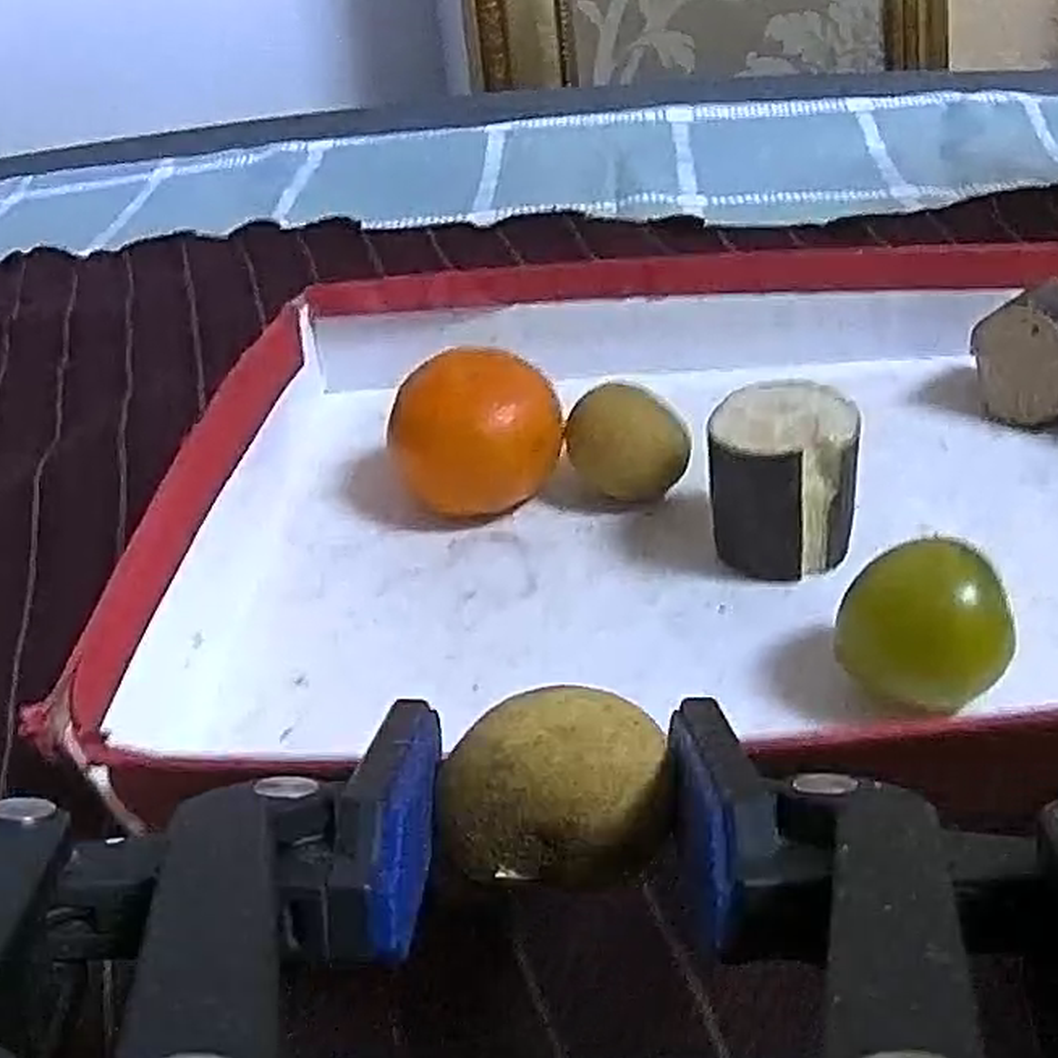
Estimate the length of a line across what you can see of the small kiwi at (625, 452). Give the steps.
Physical size ≈ 2.8 cm
Endpoints: (614, 502), (640, 387)
Size in pixels = √((640 − 614)² + (502 − 387)²) = 118 px
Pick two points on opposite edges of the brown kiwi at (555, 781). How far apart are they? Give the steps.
Physical size ≈ 2.4 cm
Endpoints: (552, 688), (559, 887)
Size in pixels = √((559 − 552)² + (887 − 688)²) = 199 px
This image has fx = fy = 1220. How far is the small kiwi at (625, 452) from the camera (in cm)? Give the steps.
Distance from the camera = focal length × physical size / size in pixels = 1220 × 2.8 / 118 = 28.9 cm
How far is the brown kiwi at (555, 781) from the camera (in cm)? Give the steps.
Distance from the camera = focal length × physical size / size in pixels = 1220 × 2.4 / 199 = 14.7 cm
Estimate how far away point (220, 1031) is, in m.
0.066
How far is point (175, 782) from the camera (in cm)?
18.6
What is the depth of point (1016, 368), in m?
0.306
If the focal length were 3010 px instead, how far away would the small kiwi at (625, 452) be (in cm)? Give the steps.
Distance from the camera = focal length × physical size / size in pixels = 3010 × 2.8 / 118 = 71.4 cm
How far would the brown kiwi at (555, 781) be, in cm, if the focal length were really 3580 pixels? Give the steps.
Distance from the camera = focal length × physical size / size in pixels = 3580 × 2.4 / 199 = 43.2 cm
